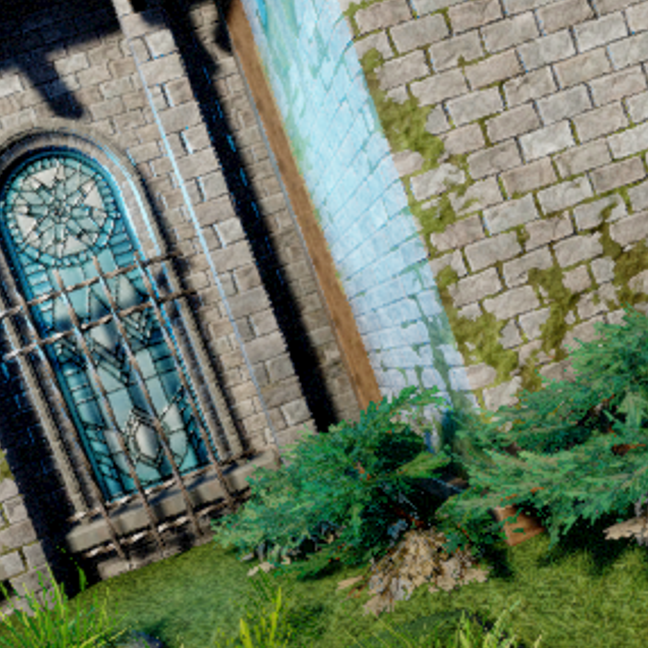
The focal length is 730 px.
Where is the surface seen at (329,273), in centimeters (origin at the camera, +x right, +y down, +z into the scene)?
(4, -49, 770)

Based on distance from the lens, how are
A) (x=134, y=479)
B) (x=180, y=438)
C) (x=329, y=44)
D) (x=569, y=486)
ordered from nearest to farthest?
(x=569, y=486), (x=329, y=44), (x=134, y=479), (x=180, y=438)

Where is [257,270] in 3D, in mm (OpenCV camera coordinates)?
(-697, -503, 7410)

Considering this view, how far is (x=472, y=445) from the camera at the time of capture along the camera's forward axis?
211 inches

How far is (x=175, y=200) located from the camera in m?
7.75

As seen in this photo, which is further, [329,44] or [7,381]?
[7,381]

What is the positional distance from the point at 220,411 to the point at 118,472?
1.30 meters

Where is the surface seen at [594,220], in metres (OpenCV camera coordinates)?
(1.84, -0.67, 5.23)

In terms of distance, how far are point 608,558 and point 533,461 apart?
1.06 meters

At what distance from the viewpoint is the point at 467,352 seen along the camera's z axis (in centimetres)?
504

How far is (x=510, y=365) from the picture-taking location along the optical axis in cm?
507

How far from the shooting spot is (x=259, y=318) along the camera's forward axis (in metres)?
7.38

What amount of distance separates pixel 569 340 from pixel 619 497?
6.51ft

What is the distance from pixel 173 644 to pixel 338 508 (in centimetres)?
170

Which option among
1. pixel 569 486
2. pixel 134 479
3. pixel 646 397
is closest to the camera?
pixel 569 486

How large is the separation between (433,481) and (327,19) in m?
3.73

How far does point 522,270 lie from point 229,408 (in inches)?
147

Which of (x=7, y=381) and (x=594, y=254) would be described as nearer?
(x=594, y=254)

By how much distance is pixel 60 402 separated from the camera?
7.18 m

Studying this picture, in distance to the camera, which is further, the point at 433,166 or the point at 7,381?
the point at 7,381

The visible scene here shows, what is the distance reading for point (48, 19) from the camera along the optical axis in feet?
25.2

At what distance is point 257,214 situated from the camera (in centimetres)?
788

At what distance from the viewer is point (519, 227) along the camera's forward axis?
5136 millimetres
